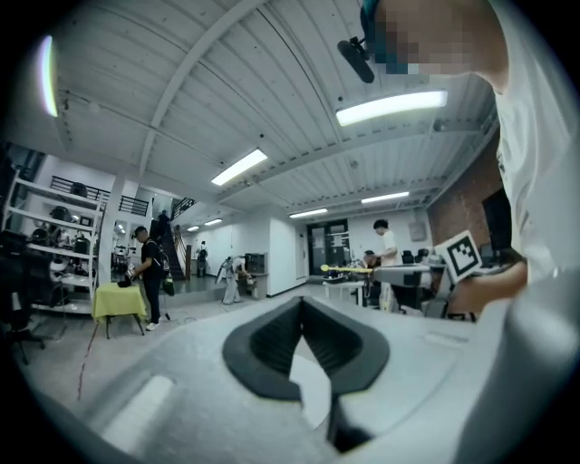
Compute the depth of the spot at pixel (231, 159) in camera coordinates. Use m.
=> 2.294 m
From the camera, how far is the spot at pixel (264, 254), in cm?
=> 401.5 cm
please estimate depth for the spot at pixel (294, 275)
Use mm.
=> 4829 mm
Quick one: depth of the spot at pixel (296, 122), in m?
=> 1.636 m
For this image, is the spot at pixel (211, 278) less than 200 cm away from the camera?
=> no
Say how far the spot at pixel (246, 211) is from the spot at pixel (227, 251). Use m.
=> 1.778 m
